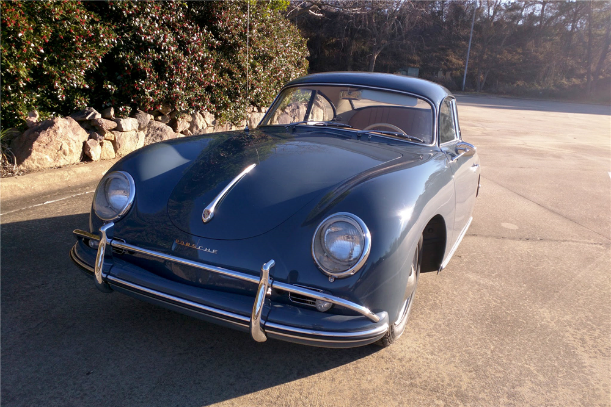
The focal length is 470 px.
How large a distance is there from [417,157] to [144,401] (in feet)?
6.69

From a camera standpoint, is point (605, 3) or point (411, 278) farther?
point (605, 3)

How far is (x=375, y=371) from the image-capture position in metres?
2.46

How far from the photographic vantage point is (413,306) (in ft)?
10.5

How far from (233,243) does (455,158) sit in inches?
73.7

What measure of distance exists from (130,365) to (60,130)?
3900 mm

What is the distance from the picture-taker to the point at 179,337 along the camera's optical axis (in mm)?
2600

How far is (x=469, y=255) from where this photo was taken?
4176mm

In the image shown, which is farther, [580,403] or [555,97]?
[555,97]

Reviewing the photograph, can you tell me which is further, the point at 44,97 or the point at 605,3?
the point at 605,3

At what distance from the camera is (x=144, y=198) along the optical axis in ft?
8.43

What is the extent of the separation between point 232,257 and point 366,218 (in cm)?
66

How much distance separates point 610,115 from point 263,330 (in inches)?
1040

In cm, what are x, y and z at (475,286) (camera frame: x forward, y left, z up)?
(356, -128, -63)

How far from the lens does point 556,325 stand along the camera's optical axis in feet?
10.0

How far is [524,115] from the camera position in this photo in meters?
19.5

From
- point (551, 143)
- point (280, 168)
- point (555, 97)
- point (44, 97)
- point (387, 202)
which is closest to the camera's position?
point (387, 202)

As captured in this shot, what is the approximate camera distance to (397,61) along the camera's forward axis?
3525cm

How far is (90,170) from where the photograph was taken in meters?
5.55

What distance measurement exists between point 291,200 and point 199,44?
5.41 meters

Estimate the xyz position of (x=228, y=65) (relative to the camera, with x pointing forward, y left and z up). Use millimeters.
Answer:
(7703, 1260, 2251)

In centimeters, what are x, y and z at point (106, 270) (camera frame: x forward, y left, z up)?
(238, 101, -34)

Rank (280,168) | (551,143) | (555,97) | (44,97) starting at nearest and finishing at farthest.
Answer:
1. (280,168)
2. (44,97)
3. (551,143)
4. (555,97)
